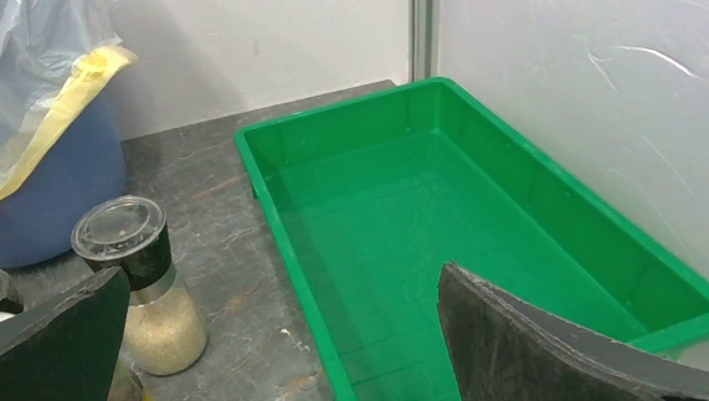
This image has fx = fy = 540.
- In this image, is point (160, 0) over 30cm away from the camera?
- yes
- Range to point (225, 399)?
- roughly 37.9cm
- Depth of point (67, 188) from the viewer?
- roughly 45.7cm
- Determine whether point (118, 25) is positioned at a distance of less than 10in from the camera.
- no
